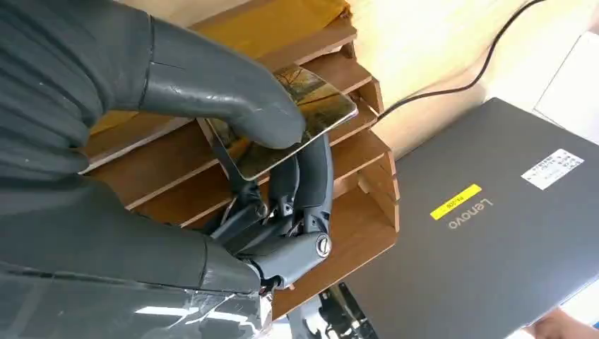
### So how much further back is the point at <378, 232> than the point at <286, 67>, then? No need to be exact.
about 10 centimetres

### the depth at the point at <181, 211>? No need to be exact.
about 18 centimetres

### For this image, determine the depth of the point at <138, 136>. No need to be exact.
about 16 centimetres

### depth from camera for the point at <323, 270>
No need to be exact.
about 25 centimetres

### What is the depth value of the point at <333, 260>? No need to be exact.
about 26 centimetres

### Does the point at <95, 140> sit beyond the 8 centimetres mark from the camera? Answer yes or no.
yes

